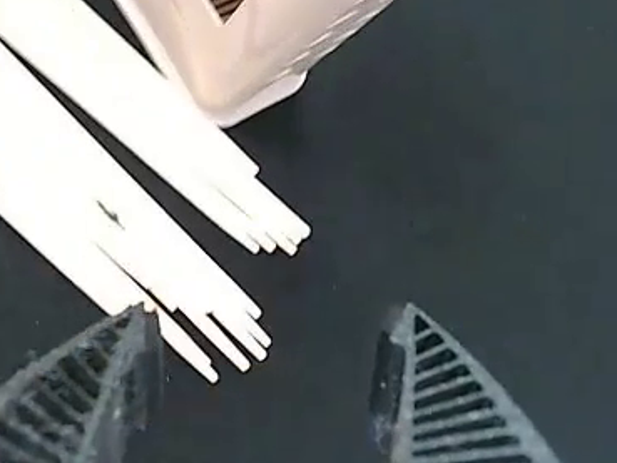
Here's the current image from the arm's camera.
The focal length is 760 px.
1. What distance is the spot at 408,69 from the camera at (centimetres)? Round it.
39 centimetres, roughly.
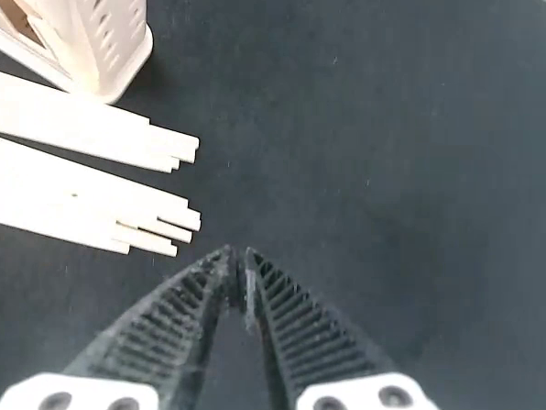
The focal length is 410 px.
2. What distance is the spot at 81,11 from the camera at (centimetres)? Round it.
18 centimetres, roughly.
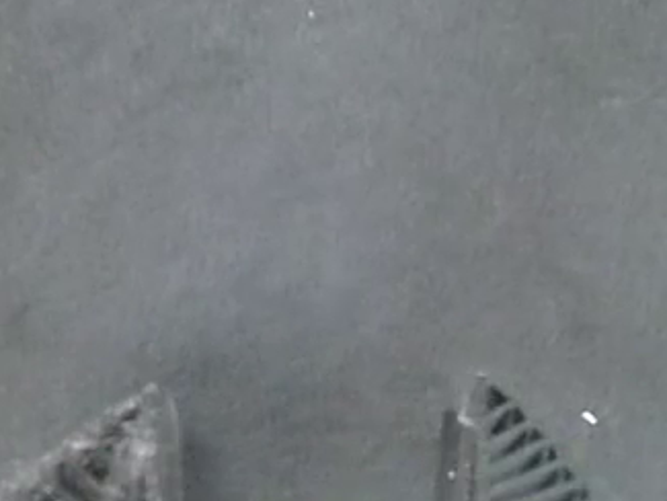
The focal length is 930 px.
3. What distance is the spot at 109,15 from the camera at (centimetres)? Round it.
12 centimetres, roughly.
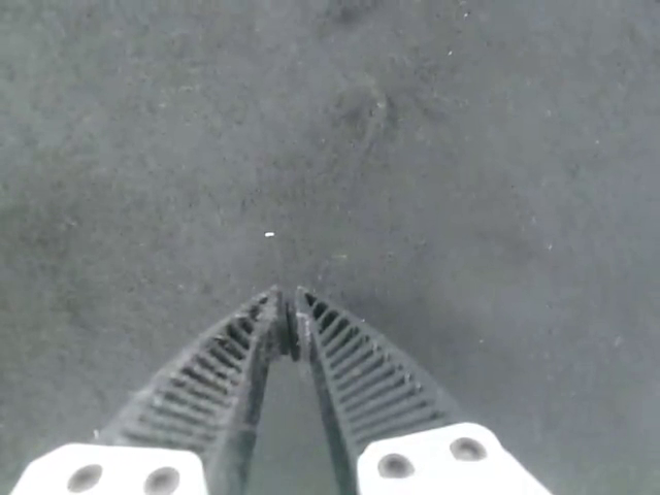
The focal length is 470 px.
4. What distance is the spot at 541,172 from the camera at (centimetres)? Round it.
16 centimetres, roughly.
